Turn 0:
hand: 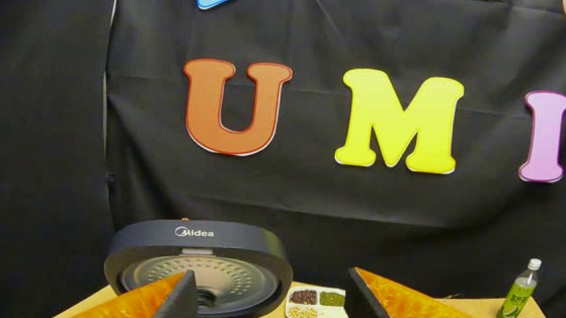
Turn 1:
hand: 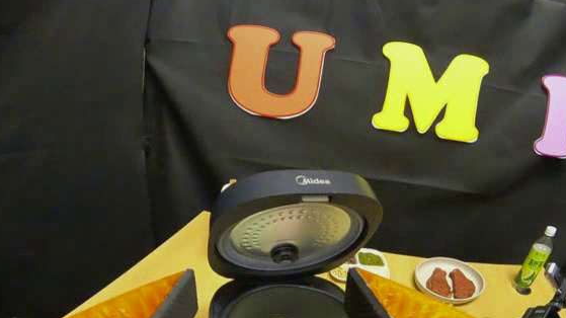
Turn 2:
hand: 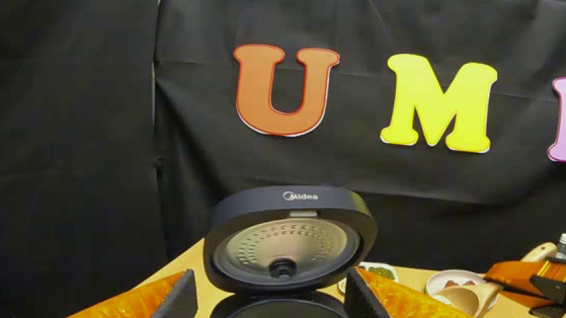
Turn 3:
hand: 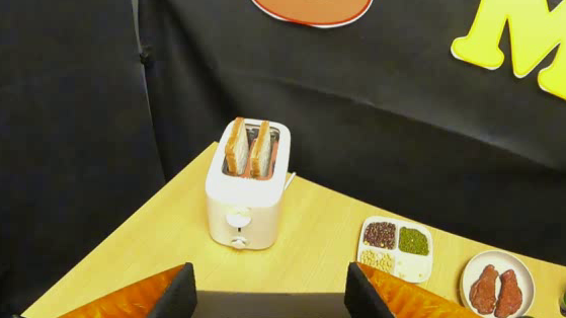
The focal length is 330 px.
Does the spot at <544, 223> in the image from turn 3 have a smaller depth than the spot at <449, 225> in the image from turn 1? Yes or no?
Yes
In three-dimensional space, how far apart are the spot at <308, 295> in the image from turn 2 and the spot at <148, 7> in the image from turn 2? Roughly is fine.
0.95 m
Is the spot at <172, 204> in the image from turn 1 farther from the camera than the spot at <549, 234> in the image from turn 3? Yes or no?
Yes
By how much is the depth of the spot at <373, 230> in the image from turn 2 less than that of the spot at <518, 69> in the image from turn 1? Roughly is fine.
0.34 m
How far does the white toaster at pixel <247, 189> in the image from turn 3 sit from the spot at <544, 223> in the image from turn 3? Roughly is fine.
0.74 m
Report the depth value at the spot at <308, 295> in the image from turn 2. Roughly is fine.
0.47 m
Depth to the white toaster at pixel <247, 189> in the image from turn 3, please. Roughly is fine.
0.43 m
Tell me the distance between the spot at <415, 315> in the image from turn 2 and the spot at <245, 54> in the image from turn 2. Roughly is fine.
0.88 m
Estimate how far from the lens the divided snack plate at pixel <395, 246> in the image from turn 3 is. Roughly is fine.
0.54 m
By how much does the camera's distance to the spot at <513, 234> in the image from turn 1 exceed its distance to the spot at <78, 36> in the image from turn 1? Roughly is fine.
0.16 m
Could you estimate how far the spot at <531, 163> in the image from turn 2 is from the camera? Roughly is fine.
0.71 m
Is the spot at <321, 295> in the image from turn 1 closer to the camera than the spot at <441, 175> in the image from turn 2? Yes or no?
Yes
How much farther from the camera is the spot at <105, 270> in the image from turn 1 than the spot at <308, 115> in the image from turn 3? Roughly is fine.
0.22 m
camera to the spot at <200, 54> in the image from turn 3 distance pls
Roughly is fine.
0.68 m
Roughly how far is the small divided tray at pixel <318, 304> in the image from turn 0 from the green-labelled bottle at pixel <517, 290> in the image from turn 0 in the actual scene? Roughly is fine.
0.44 m
